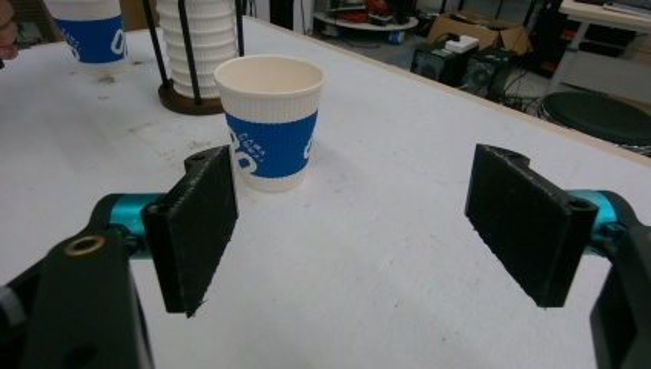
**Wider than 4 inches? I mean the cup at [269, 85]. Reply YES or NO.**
NO.

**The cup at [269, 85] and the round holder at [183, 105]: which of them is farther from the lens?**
round holder

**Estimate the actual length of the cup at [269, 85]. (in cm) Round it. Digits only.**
11

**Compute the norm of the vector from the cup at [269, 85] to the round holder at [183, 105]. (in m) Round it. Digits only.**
0.14

